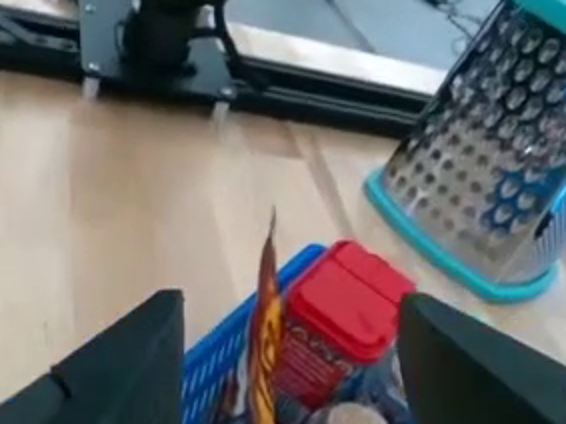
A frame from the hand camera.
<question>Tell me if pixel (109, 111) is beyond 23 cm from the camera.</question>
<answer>yes</answer>
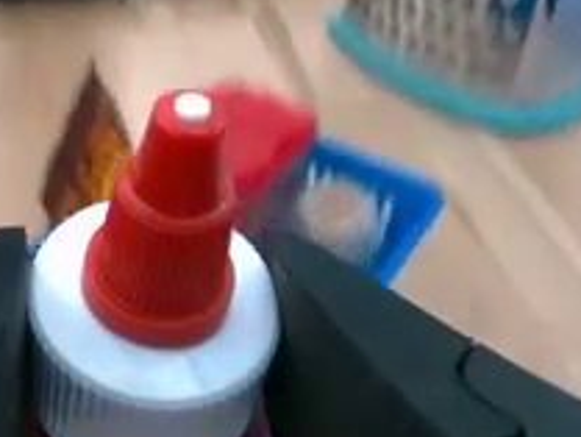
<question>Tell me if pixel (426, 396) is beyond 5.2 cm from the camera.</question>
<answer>yes</answer>
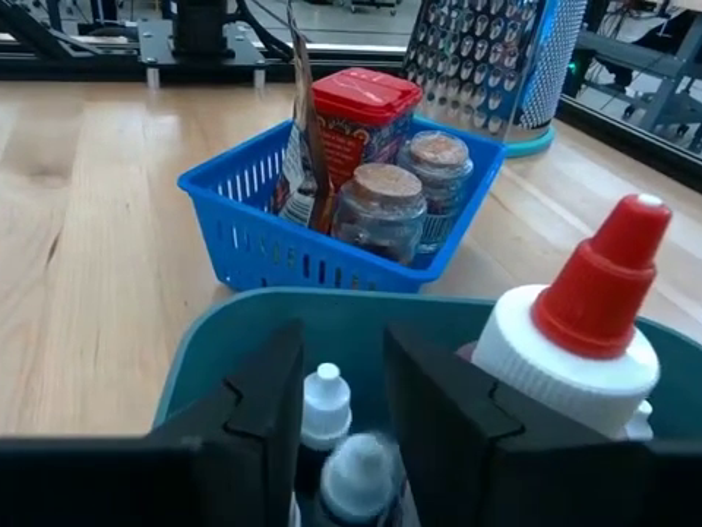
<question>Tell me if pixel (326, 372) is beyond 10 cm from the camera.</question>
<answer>yes</answer>
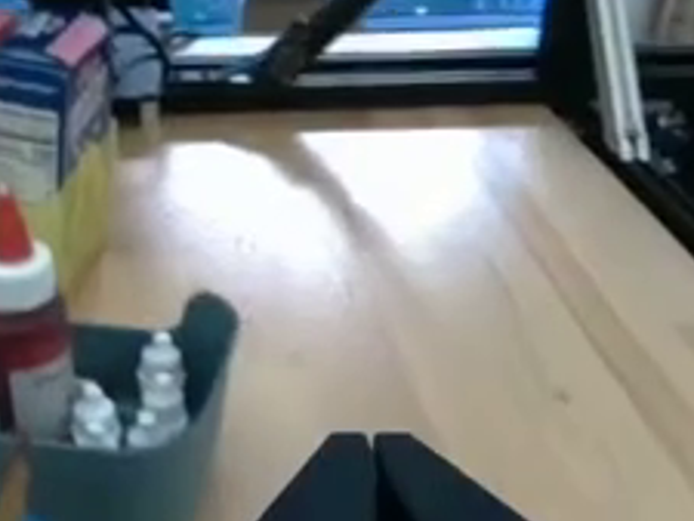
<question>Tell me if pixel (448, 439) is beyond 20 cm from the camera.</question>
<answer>yes</answer>
